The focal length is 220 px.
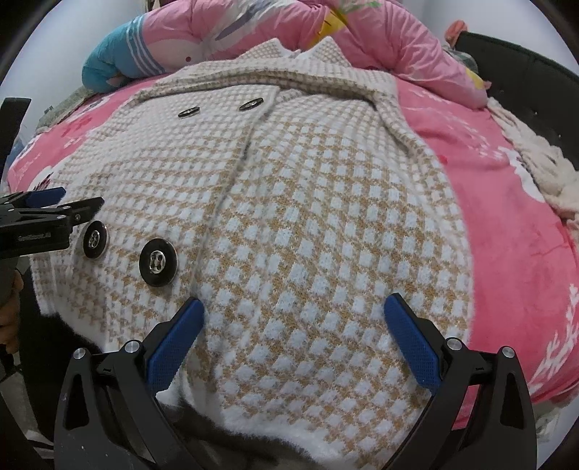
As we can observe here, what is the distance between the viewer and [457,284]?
9.2 cm

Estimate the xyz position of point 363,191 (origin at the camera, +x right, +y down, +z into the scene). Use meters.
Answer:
(0.038, -0.027, 0.118)

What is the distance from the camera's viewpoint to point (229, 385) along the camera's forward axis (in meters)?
0.08

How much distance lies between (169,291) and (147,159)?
108 mm

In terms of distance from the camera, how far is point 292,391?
0.08 meters

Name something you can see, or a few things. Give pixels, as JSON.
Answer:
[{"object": "dark headboard", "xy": [524, 68]}, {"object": "white fluffy cloth", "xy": [535, 169]}]

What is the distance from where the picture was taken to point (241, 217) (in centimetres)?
11.3

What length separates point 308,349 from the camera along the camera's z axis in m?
0.09

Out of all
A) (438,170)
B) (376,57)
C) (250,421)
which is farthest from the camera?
(376,57)

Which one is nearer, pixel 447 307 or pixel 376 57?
pixel 447 307

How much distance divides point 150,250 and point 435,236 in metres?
0.15

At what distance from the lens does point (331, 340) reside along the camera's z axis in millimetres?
89

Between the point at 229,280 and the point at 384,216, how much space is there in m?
0.08

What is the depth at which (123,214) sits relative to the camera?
4.38 inches

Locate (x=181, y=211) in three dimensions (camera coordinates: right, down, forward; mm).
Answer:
(-61, -16, 111)

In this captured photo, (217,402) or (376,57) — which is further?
(376,57)

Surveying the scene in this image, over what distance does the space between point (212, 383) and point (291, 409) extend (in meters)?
0.04

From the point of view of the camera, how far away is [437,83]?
37.7cm
